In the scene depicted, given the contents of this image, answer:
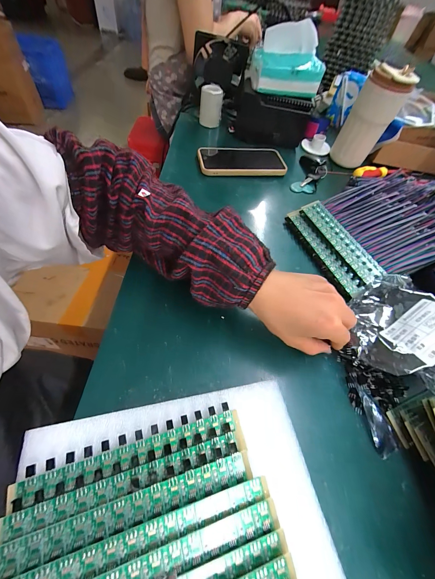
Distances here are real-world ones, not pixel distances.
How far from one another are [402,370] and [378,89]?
1.552 feet

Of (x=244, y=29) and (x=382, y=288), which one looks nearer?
(x=382, y=288)

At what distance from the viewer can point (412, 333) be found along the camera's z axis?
0.24 meters

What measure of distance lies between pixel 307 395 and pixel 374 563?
0.395 ft

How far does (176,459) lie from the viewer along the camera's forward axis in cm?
18.4

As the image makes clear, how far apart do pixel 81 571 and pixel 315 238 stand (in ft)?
1.33

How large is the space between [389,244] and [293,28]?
410mm

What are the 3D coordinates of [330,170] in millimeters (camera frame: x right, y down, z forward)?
(239, -251, 510)

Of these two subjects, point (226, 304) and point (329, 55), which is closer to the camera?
point (226, 304)

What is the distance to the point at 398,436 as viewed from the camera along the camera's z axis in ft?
0.76

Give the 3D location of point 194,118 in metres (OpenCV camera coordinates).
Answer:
(-0.055, -0.402, 0.568)

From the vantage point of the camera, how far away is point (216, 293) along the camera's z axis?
0.781ft

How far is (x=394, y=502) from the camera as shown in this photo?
204 millimetres

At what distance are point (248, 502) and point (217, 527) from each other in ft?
0.08

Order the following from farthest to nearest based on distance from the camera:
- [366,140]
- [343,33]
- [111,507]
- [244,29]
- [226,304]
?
[244,29] → [343,33] → [366,140] → [226,304] → [111,507]

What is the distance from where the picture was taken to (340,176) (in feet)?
1.66

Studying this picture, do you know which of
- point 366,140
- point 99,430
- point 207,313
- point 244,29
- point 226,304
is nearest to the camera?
point 99,430

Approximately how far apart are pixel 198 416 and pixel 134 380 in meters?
0.07

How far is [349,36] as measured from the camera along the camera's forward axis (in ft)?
2.29

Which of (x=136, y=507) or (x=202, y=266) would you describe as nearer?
(x=136, y=507)

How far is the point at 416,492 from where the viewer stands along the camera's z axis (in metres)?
0.21

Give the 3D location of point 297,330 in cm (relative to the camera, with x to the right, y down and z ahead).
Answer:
(7.5, 3.8, 22.5)

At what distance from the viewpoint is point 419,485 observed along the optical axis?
0.701ft
